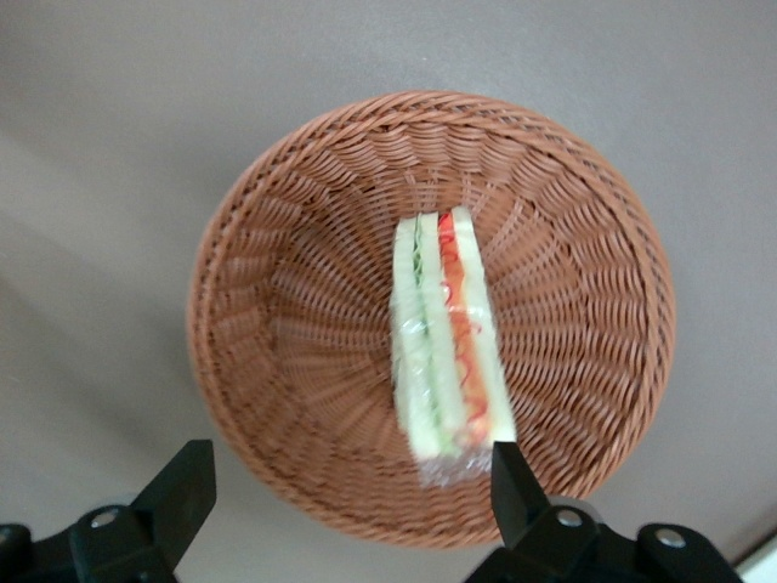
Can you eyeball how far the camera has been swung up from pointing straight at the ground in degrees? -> 16
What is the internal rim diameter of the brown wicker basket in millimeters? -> 272
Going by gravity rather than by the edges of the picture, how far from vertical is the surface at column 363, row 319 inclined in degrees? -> 84
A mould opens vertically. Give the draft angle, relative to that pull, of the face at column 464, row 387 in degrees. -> 39
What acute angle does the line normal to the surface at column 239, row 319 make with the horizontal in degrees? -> 30
